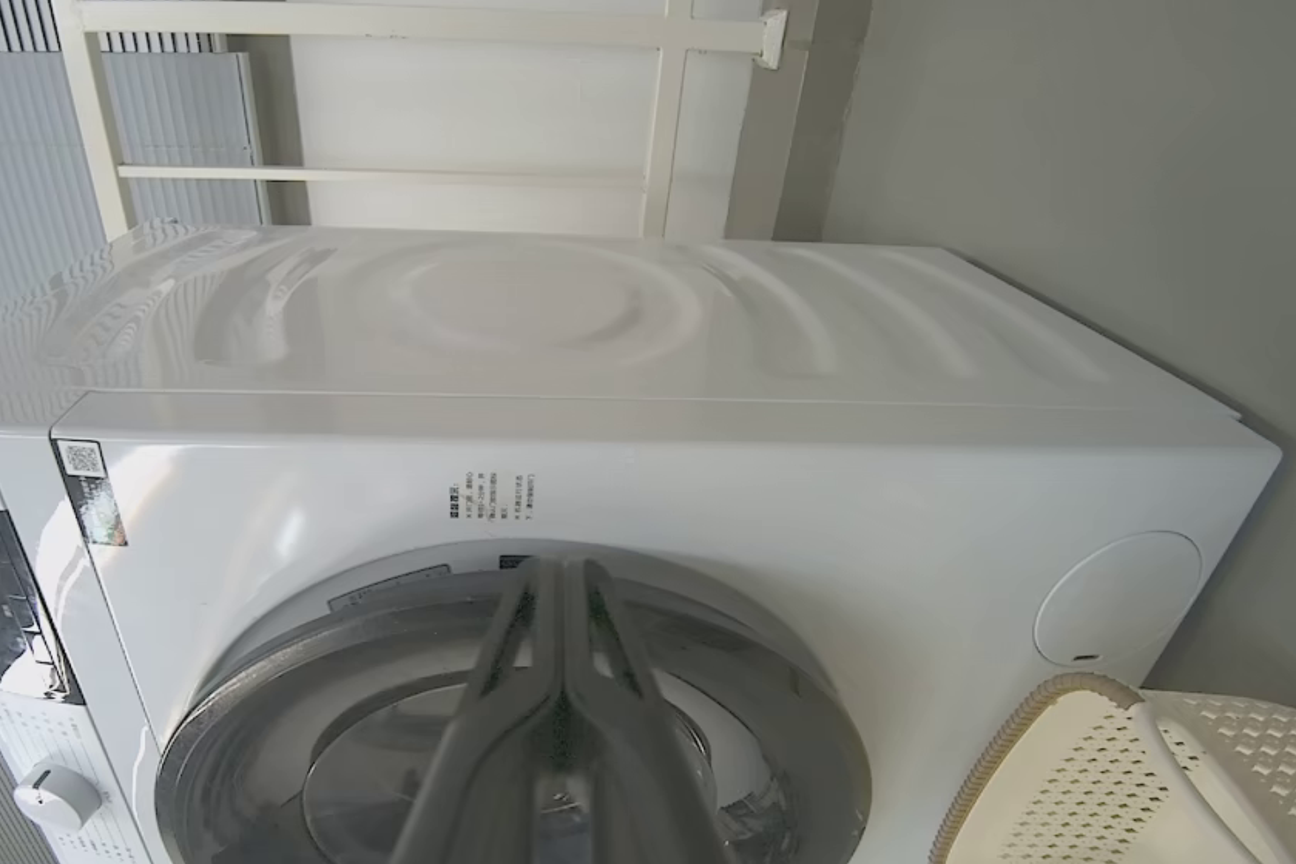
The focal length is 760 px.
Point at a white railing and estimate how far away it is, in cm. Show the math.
Location: (673, 34)
Edges: (67, 69), (684, 69)
Span in pixels = 684 − 67 = 617 px
Physical span ≈ 79.3 cm
Depth = focal length × physical span ÷ span in pixels = 760 × 79.3 ÷ 617 = 97.7 cm
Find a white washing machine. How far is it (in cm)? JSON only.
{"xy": [227, 466], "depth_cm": 38.4}
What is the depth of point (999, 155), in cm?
66.9
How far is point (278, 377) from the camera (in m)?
0.431
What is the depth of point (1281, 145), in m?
0.417
